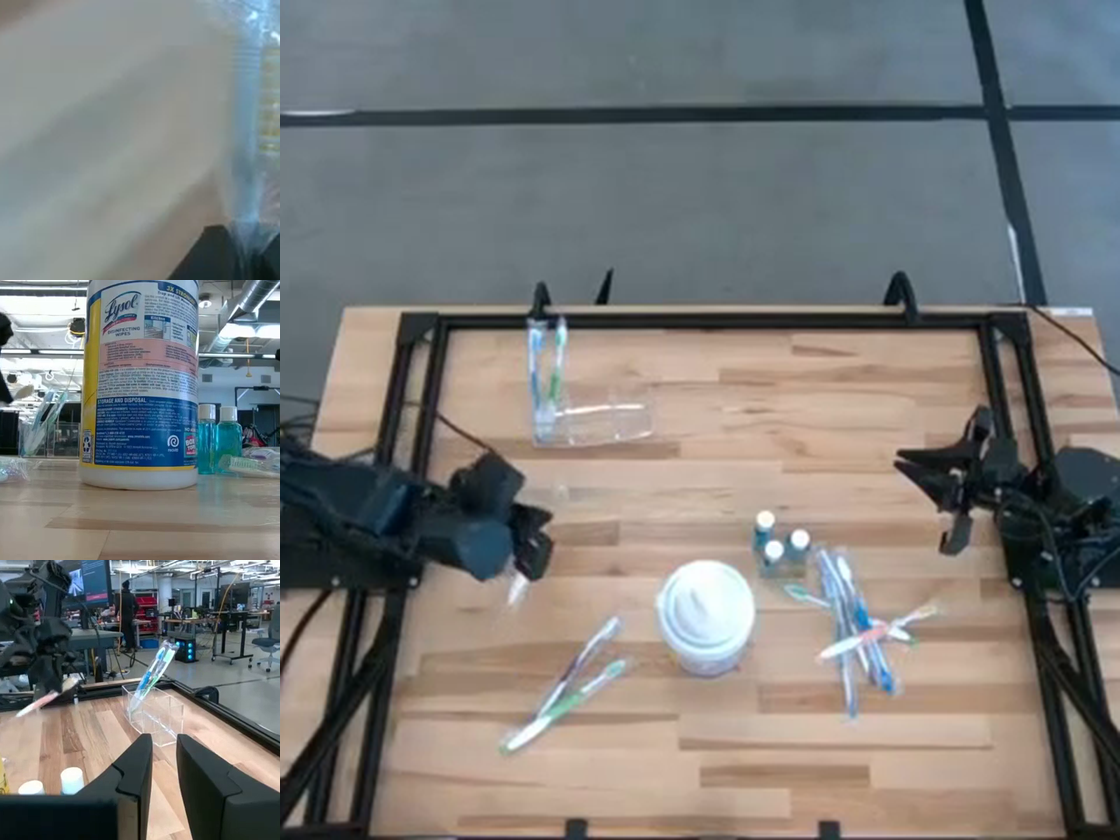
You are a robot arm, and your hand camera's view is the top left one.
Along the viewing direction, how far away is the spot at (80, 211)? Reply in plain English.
Looking through the camera, the spot at (80, 211) is about 20.8 cm away.

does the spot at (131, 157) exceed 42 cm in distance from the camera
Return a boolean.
False

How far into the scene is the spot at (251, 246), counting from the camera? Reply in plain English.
Seen from the camera, the spot at (251, 246) lies at a depth of 9.5 cm.

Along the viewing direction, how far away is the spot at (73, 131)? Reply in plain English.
The distance between the lens and the spot at (73, 131) is 21.9 cm.

